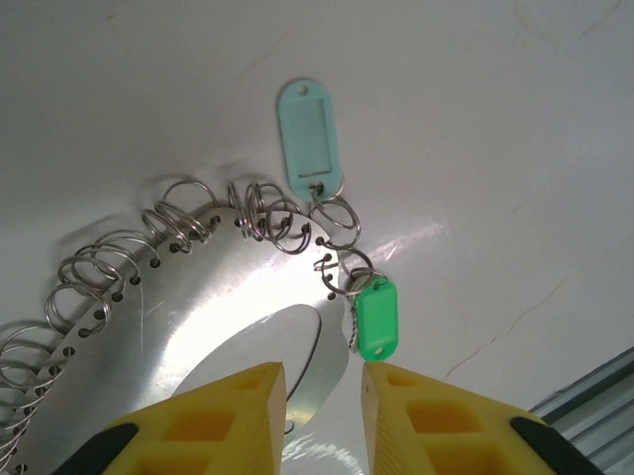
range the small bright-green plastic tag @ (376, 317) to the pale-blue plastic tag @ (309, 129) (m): 0.095
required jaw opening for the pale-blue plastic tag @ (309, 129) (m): 0.023
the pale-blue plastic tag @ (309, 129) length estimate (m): 0.041
